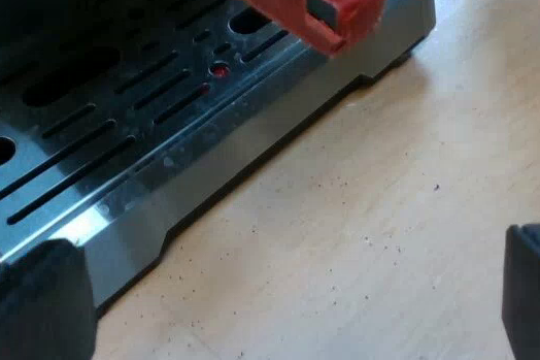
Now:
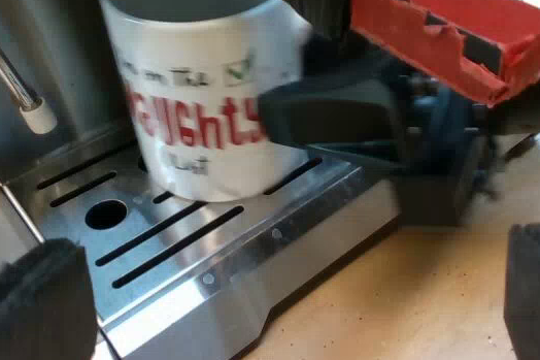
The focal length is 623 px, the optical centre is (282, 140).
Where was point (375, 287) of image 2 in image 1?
[266, 201]
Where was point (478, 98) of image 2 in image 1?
[322, 50]
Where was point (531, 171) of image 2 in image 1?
[408, 85]
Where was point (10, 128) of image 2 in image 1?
out of view
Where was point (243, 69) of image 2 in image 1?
moved
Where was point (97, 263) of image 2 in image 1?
out of view
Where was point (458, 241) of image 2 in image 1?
[341, 154]
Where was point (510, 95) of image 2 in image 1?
[350, 45]
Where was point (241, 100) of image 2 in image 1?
moved
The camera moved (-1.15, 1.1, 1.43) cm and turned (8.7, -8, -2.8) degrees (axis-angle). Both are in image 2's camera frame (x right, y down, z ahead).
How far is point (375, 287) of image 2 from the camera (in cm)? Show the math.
Same point in image 1: (266, 201)
Lens distortion: small
With the camera's turn undone = (266, 201) rotated by (-8.7, 8, 2.8) degrees = (349, 301)
Shift in x = 349 - 375 = -26 px
Pixels from centre = 349 - 282 = 67 px
Depth = (focal length * move right - pixels from centre * move ahead) / shift = (623 * (-1.15) - 67 * 1.43) / (-26) = (-716.45 - 95.81) / (-26) = -812.26 / (-26) = 31.2 cm
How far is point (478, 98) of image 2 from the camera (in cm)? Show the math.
Same point in image 1: (322, 50)
Lens distortion: small
With the camera's turn undone = (322, 50) rotated by (-8.7, 8, 2.8) degrees = (412, 149)
Shift in x = 412 - 478 = -66 px
Pixels from centre = 412 - 282 = 130 px
Depth = (focal length * move right - pixels from centre * move ahead) / shift = (623 * (-1.15) - 130 * 1.43) / (-66) = (-716.45 - 185.9) / (-66) = -902.35 / (-66) = 13.7 cm
